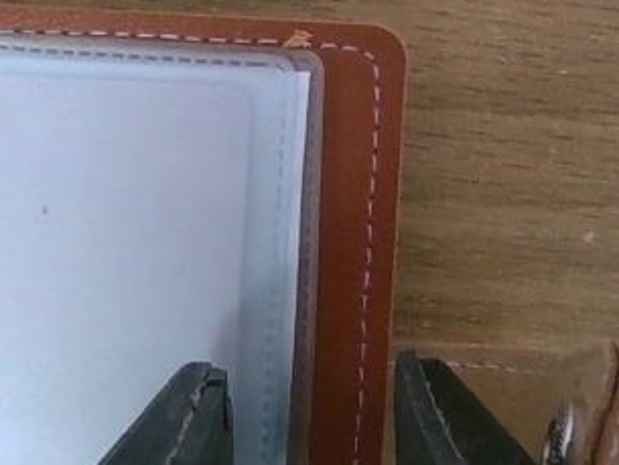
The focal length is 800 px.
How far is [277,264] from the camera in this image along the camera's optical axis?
0.10 meters

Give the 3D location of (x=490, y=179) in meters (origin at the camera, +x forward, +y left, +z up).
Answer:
(0.107, -0.024, 0.007)

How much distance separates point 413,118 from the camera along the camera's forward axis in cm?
10.6

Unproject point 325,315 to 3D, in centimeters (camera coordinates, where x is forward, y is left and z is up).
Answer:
(10.2, -0.2, -1.0)

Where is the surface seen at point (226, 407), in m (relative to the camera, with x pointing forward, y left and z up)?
(0.095, 0.010, -0.020)

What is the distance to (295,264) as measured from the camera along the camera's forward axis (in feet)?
0.33

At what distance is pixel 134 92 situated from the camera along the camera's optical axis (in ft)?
0.32

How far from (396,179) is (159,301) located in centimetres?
3.3

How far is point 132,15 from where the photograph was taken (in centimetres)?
10.4

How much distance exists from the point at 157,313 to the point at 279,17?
0.04m

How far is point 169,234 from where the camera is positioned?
0.10 metres

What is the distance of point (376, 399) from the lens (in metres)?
0.10

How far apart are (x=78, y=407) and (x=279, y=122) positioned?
4.4 centimetres

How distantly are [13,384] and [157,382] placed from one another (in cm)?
1.8

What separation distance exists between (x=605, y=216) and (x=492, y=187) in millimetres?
16

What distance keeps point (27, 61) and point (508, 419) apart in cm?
7.8

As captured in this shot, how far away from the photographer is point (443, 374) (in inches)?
3.52

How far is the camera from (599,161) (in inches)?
4.18
